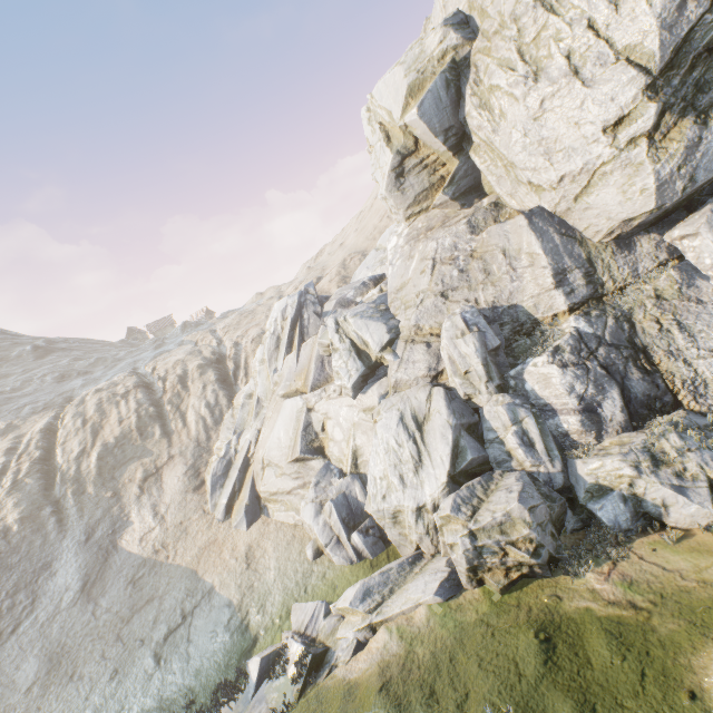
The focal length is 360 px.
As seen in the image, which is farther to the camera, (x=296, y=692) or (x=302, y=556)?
(x=302, y=556)

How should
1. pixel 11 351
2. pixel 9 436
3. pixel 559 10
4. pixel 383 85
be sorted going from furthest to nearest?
1. pixel 11 351
2. pixel 9 436
3. pixel 383 85
4. pixel 559 10

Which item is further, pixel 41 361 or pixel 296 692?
pixel 41 361

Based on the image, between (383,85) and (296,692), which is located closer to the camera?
(296,692)

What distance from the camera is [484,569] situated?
11094 millimetres

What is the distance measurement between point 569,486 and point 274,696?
484 inches

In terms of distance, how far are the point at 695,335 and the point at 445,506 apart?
415 inches

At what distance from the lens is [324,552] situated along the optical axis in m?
16.6

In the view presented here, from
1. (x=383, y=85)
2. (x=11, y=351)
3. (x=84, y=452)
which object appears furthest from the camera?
(x=11, y=351)

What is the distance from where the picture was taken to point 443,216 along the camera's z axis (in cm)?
2102

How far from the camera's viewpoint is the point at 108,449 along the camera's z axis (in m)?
30.4

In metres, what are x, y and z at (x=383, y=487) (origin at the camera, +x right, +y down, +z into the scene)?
(1.15, 5.51, 15.00)

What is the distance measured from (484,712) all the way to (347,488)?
33.4ft

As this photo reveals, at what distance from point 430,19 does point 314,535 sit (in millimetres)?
27704

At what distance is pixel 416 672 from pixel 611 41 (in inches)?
820

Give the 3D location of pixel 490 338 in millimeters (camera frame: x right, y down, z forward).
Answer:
(5645, -773, 14992)

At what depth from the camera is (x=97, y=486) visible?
2731 centimetres

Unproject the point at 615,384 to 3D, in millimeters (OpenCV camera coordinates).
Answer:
(9184, 1007, 12641)

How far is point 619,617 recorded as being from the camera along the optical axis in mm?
8484

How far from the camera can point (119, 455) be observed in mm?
29812

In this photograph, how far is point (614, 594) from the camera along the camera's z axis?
29.6 feet

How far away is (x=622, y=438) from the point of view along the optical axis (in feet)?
38.7

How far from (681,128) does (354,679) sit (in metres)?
20.6
